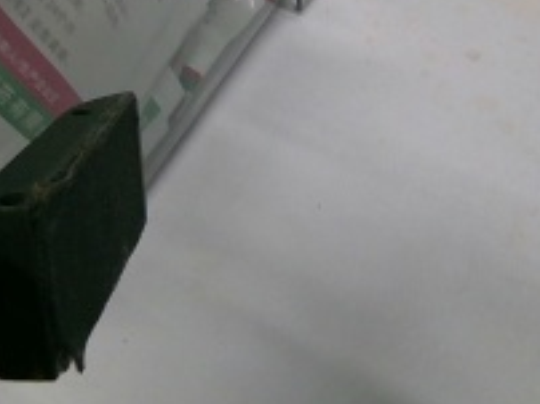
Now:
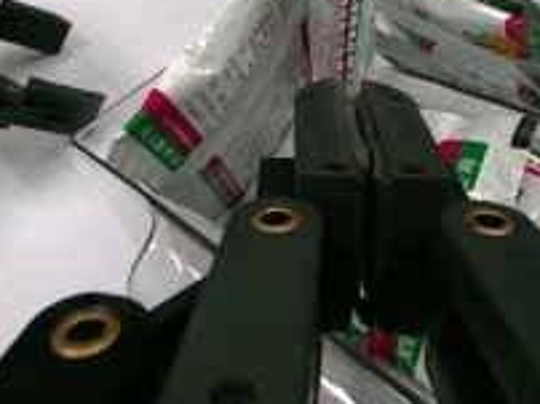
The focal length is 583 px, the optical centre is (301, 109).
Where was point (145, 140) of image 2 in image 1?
moved
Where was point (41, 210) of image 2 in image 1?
out of view
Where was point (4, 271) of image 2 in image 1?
out of view
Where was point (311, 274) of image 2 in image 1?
on the gripper
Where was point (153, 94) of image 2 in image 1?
moved
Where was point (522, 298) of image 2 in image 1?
on the gripper
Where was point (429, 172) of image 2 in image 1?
on the gripper
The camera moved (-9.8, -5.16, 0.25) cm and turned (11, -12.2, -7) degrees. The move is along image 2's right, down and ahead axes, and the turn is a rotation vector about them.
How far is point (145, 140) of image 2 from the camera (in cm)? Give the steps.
Same point in image 1: it moved, so can't triangulate
Depth ≈ 15.4 cm
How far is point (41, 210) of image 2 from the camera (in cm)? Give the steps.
Same point in image 1: out of view, so can't triangulate
Depth ≈ 26.1 cm
